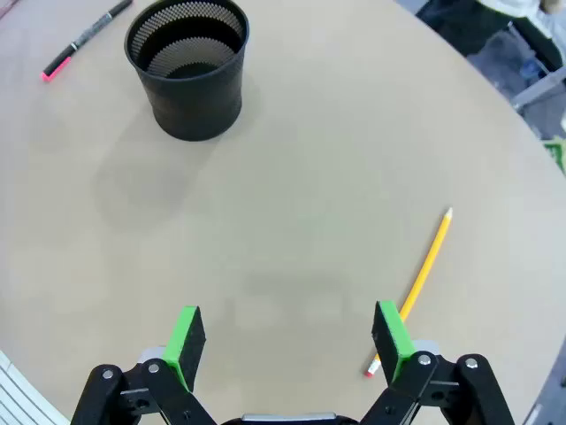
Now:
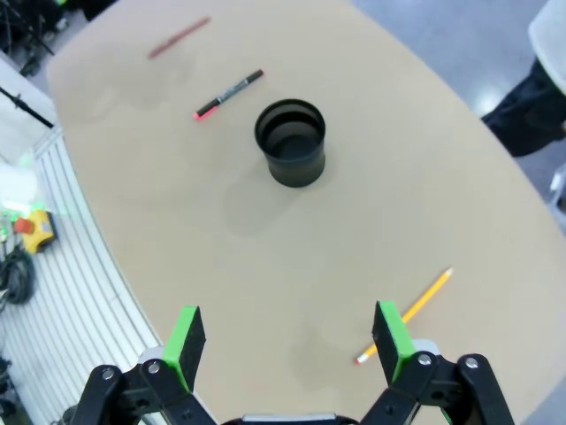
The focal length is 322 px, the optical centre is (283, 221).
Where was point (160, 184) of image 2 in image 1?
[7, 188]
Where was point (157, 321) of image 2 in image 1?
[59, 399]
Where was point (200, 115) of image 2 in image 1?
[48, 74]
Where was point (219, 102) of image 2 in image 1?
[74, 49]
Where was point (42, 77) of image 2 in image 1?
out of view
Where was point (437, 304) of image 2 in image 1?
[443, 261]
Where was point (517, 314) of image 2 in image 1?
[526, 247]
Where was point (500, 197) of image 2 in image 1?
[474, 112]
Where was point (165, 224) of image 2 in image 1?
[24, 247]
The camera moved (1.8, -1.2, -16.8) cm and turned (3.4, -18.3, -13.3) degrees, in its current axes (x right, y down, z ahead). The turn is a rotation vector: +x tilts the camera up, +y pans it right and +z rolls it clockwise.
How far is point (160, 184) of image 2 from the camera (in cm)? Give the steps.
In image 1: (7, 188)
Lens distortion: too large to triangulate
Depth ≈ 47.6 cm
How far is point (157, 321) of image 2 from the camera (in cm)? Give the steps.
In image 1: (59, 399)
Lens distortion: too large to triangulate
Depth ≈ 43.6 cm
